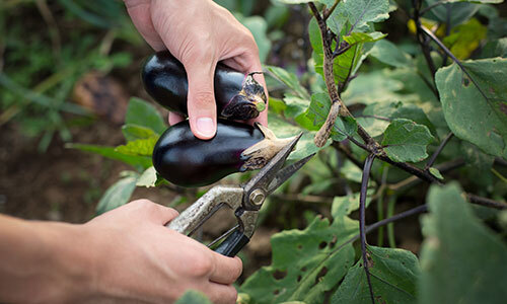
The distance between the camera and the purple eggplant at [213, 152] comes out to 506 mm.
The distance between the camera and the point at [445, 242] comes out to 355 mm.
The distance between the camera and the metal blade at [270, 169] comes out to 507 mm.
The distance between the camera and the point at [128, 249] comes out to 430 mm.
